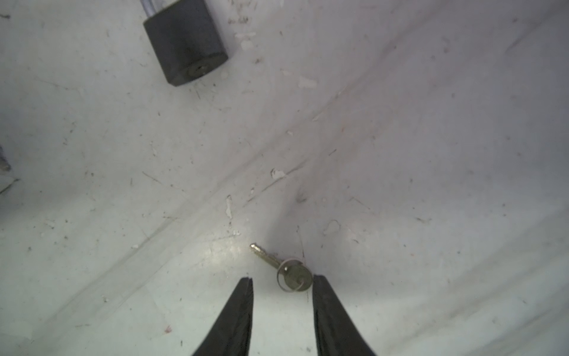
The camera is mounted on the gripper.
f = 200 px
### Suppose the frame gets spun around a half turn. Would the key located at (277, 264) then be to the left or right of the padlock?
(1) right
(2) left
(2)

### If this image were rotated a full 360 degrees, on which side of the key located at (277, 264) would the padlock be, right or left?
(1) right
(2) left
(2)

### Picture a shutter sliding up over the image from the bottom. Which gets covered first: the padlock or the key located at (277, 264)?
(1) the padlock
(2) the key
(2)

